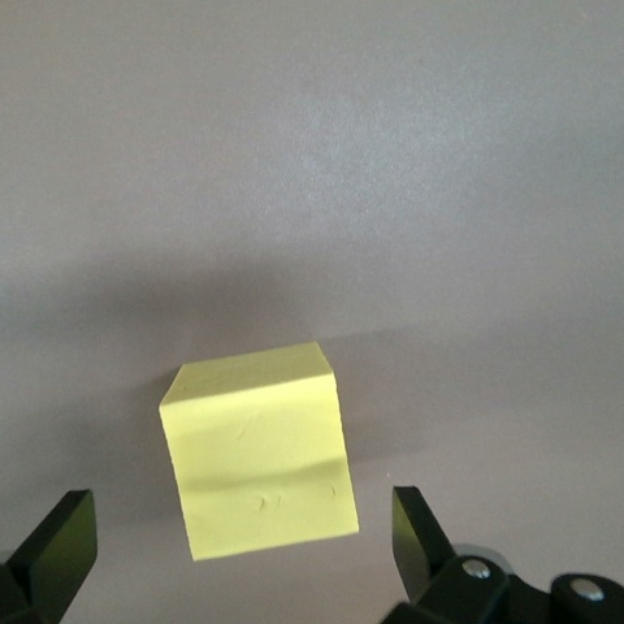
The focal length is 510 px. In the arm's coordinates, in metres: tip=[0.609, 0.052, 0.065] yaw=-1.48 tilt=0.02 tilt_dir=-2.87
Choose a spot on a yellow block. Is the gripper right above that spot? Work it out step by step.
Yellow block: pixel (250, 421)
Where the gripper would land: (246, 477)
Error right in the image ~ 0.002 m
Error up in the image ~ 0.021 m
Image right, in the arm's axes = (cos(yaw), sin(yaw)) = (cos(-1.48), sin(-1.48)) = (0.091, -0.996)
Image up, in the arm's axes = (-sin(yaw), cos(yaw)) = (0.996, 0.091)
Move = error right * image right + error up * image up = 0.002 * (0.091, -0.996) + 0.021 * (0.996, 0.091) = (0.021, 0.000) m
Target = tip + move = (0.609, 0.052) + (0.021, 0.000) = (0.630, 0.052) m
Distance to move = sqrt(0.021**2 + 0.000**2) = 0.021 m
Lined up (within 0.02 m)? 0.021 >= 0.02, so no
